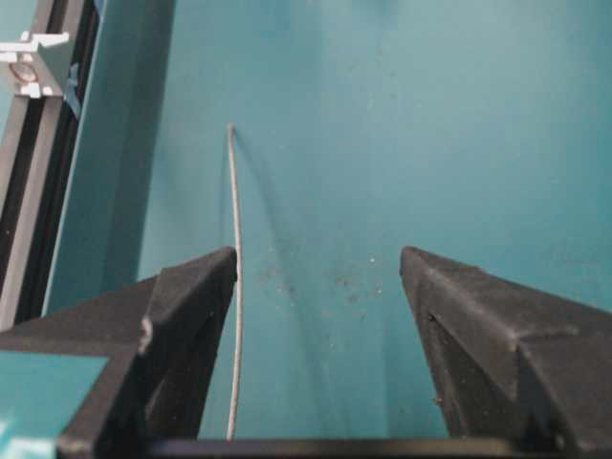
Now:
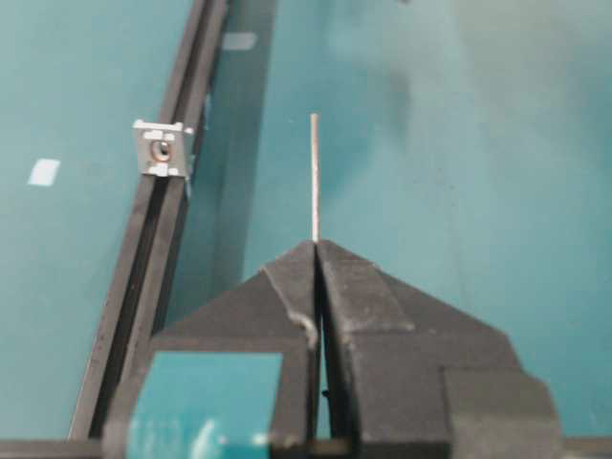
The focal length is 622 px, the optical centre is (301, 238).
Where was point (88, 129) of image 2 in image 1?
out of view
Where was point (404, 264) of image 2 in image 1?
[327, 175]
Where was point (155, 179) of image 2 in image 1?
[28, 101]
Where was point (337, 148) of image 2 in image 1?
[262, 29]
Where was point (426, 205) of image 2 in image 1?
[359, 98]
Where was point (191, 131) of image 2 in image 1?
[68, 37]
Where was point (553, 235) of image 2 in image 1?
[502, 130]
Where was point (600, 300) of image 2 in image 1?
[543, 209]
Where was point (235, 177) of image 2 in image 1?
[143, 74]
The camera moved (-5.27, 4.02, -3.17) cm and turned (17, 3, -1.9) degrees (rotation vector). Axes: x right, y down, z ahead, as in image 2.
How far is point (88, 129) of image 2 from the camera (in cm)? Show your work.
Match in image 1: out of view, so can't triangulate
Depth: about 33.7 cm
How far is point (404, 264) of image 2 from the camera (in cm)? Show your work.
Match in image 1: (327, 175)
Lens distortion: small
With the camera's turn undone = (327, 175) rotated by (-17, -3, 1.9) degrees = (293, 362)
Shift in x = 293 - 404 = -111 px
Pixels from centre = 293 - 301 = -8 px
Depth = (focal length * move right - pixels from centre * move ahead) / shift = (622 * (-5.27) - (-8) * (-3.17)) / (-111) = (-3277.94 - 25.36) / (-111) = -3303.3 / (-111) = 29.8 cm
